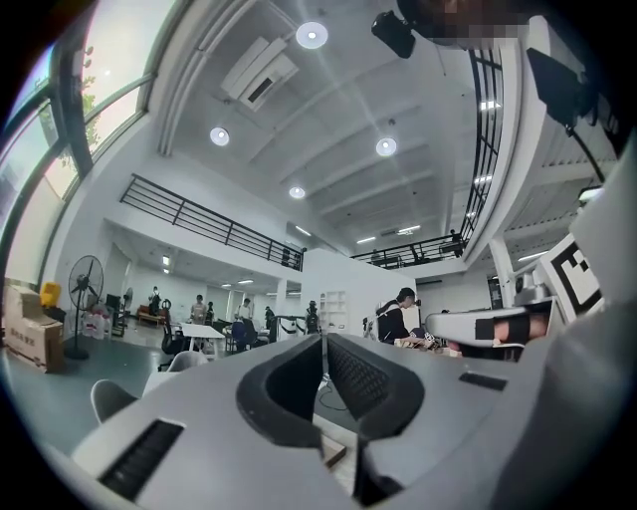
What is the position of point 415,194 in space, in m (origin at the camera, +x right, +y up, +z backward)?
(4.040, 2.648, -5.457)

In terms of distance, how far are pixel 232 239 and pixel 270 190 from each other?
8.011 feet

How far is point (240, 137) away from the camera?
356.9cm

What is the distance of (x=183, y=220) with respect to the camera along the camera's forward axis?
2927mm

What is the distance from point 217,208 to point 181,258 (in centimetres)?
224.7

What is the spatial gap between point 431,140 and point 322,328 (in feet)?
21.694

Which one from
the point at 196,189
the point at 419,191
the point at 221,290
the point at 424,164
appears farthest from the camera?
the point at 221,290

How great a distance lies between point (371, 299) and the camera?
3796 mm

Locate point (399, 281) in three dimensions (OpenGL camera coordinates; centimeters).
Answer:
(203.5, -61.8, -355.1)

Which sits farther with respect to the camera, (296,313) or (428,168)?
(296,313)

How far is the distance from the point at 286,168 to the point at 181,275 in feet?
22.129

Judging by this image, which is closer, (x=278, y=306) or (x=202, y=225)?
(x=202, y=225)

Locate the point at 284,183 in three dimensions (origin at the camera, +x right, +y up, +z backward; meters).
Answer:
(-1.416, 2.917, -5.518)

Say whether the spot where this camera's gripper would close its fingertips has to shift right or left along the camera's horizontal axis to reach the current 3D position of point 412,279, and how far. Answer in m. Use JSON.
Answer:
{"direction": "right", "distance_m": 2.299}

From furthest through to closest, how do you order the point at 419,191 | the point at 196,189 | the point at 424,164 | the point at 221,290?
the point at 221,290 → the point at 419,191 → the point at 424,164 → the point at 196,189

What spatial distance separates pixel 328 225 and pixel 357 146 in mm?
4127

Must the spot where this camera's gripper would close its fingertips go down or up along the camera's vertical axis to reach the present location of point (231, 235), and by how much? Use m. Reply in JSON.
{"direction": "up", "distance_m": 0.680}

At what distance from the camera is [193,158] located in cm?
310.3

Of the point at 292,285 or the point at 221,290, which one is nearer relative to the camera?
the point at 292,285

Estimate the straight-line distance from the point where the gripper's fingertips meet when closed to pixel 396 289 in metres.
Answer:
4.008

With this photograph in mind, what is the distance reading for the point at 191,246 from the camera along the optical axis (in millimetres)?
2910

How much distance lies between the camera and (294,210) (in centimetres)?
600.8

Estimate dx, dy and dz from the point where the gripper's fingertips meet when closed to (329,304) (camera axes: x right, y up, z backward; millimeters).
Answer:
(293, -1362, -4276)

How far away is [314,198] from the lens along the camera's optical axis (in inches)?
247.19

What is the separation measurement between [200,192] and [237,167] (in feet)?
5.256

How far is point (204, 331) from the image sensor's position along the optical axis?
1.914 meters

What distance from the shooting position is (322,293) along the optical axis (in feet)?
15.259
